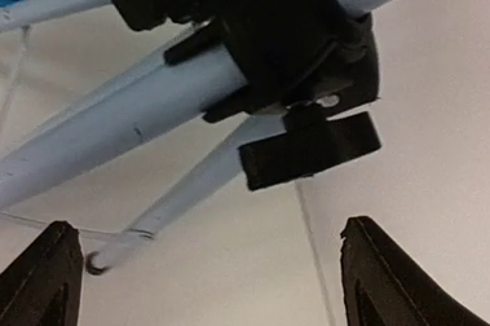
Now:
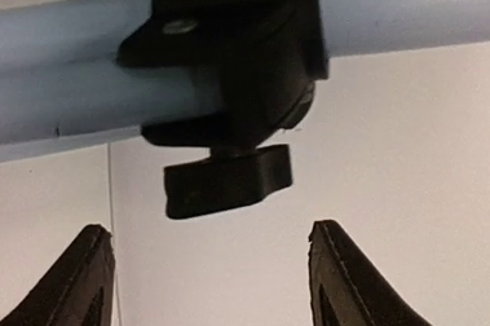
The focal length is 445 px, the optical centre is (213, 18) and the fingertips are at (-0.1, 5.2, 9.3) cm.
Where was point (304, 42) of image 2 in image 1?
[313, 3]
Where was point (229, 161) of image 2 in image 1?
[298, 130]
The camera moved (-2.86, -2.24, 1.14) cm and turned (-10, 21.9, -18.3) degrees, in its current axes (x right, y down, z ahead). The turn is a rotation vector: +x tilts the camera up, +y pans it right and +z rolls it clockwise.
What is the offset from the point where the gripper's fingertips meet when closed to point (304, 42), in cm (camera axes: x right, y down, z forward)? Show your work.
Match in image 1: (313, 3)
Lens distortion: small
Without the rotation = (313, 3) rotated by (10, -21.9, 18.3) degrees = (156, -70)
Disparity in x = 156 - 304 = -148 px
Pixels from centre = 156 - 213 = -57 px
Depth = (focal length · move right - pixels from centre · move ahead) / disparity = (445 · (-2.86) - (-57) · 1.14) / (-148) = (-1272.7 - (-64.98)) / (-148) = -1207.72 / (-148) = 8.2 cm
Right of the camera = (x - centre x) · depth / focal length = (304 - 213) · 8.2 / 445 = 1.7 cm
Down from the camera = (y - centre y) · depth / focal length = (42 - 18) · 8.2 / 445 = 0.4 cm
From the fingertips = (right, down, depth) - fingertips = (1.7, 0.4, 8.2) - (-0.1, 5.2, 9.3) = (1.8, -4.8, -1.1) cm
Would the fingertips close on that exact spot? no
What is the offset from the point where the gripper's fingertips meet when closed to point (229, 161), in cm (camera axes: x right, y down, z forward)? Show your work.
Match in image 1: (298, 130)
Lens distortion: small
Without the rotation = (298, 130) rotated by (10, -21.9, 18.3) degrees = (101, 45)
Disparity in x = 101 - 229 = -128 px
Pixels from centre = 101 - 213 = -112 px
Depth = (focal length · move right - pixels from centre · move ahead) / disparity = (445 · (-2.86) - (-112) · 1.14) / (-128) = (-1272.7 - (-127.68)) / (-128) = -1145.02 / (-128) = 8.9 cm
Right of the camera = (x - centre x) · depth / focal length = (229 - 213) · 8.9 / 445 = 0.3 cm
Down from the camera = (y - centre y) · depth / focal length = (161 - 18) · 8.9 / 445 = 2.9 cm
From the fingertips = (right, down, depth) - fingertips = (0.3, 2.9, 8.9) - (-0.1, 5.2, 9.3) = (0.4, -2.3, -0.4) cm
Would the fingertips close on that exact spot? no
